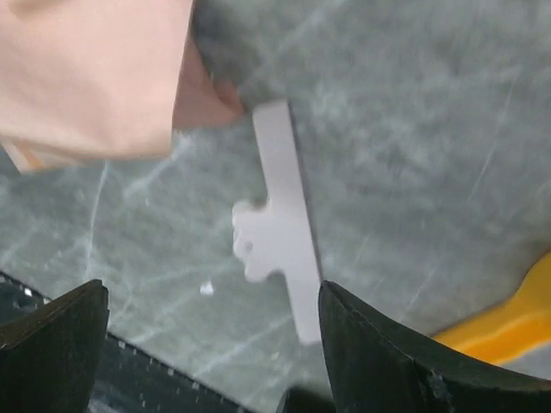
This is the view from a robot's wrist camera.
Which side of the fingers is the yellow-orange scoop on, and how far over (cm)? No need to be exact.
Answer:
right 17 cm
Depth reading at the yellow-orange scoop (cm)? No need to be exact.
Answer:
23 cm
